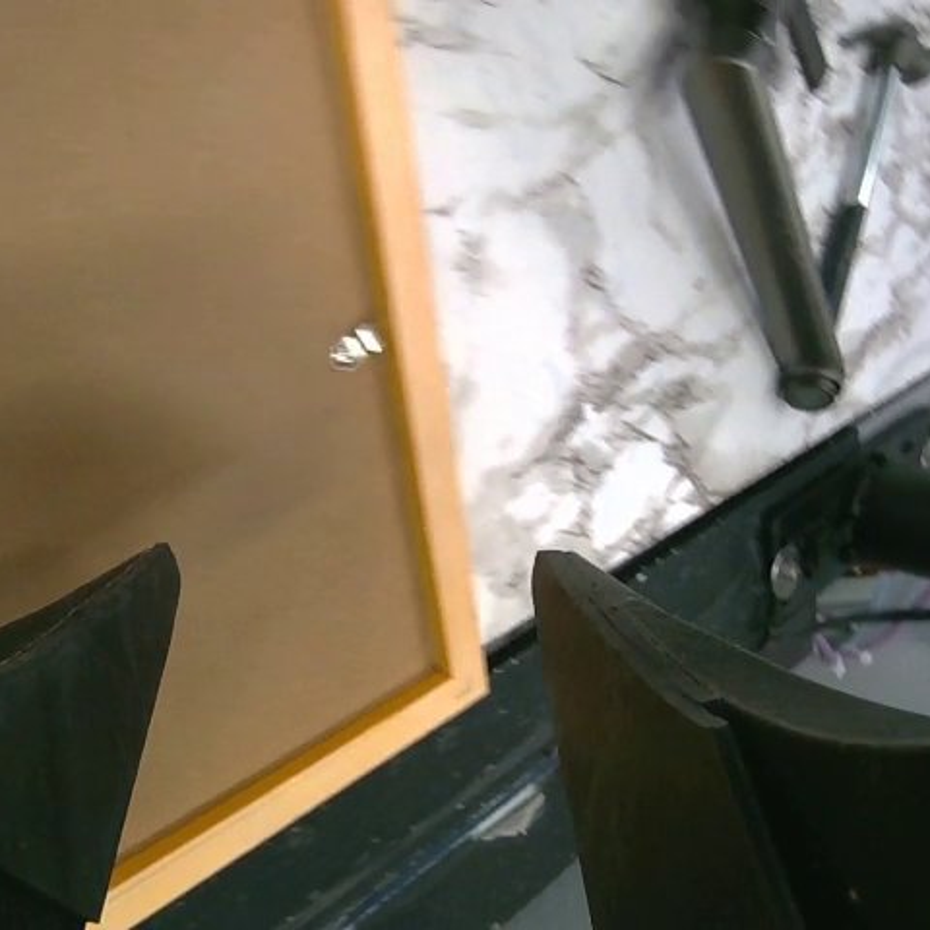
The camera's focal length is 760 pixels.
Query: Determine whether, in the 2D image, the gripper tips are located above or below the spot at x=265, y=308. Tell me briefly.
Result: In the 2D image, the gripper tips are below the spot at x=265, y=308.
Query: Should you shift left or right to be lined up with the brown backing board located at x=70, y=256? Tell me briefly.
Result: Left, that's it.
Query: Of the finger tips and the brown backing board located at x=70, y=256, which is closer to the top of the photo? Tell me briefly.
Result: The brown backing board located at x=70, y=256 is nearer the top of the photo than the finger tips.
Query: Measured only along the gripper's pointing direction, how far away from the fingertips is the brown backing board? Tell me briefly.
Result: Something like 6.2 centimeters.
